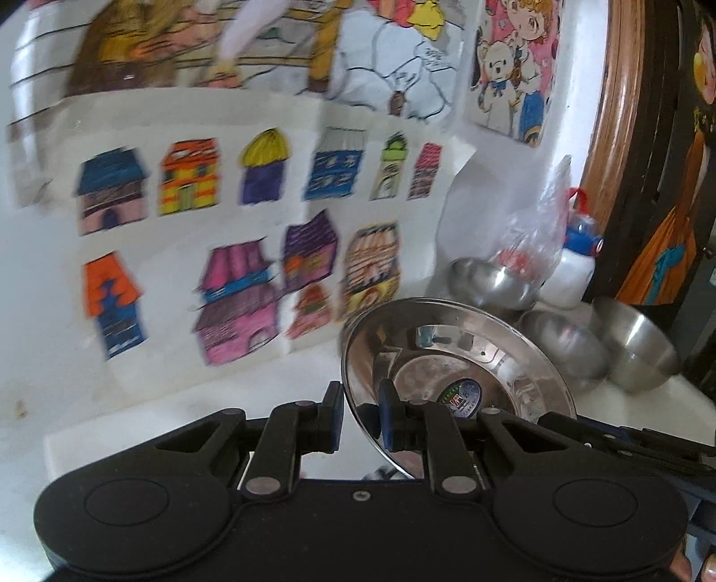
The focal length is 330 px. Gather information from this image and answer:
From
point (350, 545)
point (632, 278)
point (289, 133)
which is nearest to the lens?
point (350, 545)

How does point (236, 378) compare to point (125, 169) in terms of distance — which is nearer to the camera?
point (125, 169)

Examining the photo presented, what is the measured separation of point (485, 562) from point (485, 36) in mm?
439

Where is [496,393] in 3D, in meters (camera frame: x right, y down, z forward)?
(0.091, 0.057, 0.209)

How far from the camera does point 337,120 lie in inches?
9.12

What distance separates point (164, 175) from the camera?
17.2 centimetres

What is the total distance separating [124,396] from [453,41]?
452 mm

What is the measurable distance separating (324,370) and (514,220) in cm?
37.0

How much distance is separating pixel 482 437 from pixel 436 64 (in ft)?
1.058

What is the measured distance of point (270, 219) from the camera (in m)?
0.242

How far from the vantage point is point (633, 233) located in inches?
25.05

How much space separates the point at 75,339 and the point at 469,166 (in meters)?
0.441

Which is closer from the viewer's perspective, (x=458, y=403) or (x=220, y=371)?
(x=458, y=403)

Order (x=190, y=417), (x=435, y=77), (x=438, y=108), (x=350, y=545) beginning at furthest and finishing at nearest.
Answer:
(x=438, y=108), (x=435, y=77), (x=190, y=417), (x=350, y=545)

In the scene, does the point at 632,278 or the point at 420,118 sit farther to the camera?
the point at 632,278

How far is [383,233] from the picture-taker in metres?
0.338

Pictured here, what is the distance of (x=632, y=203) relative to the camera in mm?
587

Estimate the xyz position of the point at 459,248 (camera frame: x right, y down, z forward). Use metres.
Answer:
(0.137, -0.084, 0.449)

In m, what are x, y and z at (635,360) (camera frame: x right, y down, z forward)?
(0.325, 0.062, 0.294)

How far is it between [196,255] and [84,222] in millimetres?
88

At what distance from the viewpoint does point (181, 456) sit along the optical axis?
0.065m

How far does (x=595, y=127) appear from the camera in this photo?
17.24 inches

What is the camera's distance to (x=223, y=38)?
14.4 cm
